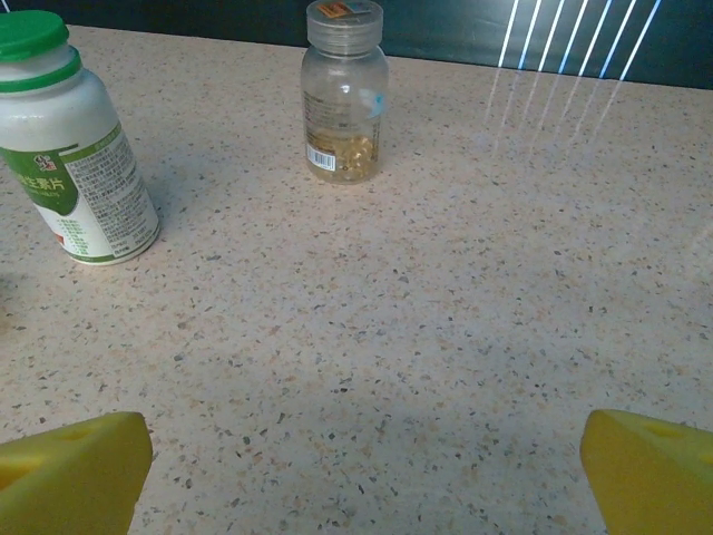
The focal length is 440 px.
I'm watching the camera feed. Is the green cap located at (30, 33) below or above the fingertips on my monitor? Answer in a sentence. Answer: The green cap located at (30, 33) appears above the fingertips in the photo.
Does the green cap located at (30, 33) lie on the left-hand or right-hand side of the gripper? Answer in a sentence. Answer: With respect to the fingers, the green cap located at (30, 33) is located on the left.
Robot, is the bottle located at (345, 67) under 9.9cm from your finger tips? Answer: nope
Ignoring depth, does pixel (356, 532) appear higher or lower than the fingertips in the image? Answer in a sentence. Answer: In the image, pixel (356, 532) appears lower than the fingertips.
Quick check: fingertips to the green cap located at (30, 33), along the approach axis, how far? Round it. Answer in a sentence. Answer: The fingertips would draw even with the green cap located at (30, 33) after a forward move of 0.11m.
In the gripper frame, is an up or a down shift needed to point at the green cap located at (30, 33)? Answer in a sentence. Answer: For pointing at the green cap located at (30, 33), the required vertical shift in the gripper frame is up.
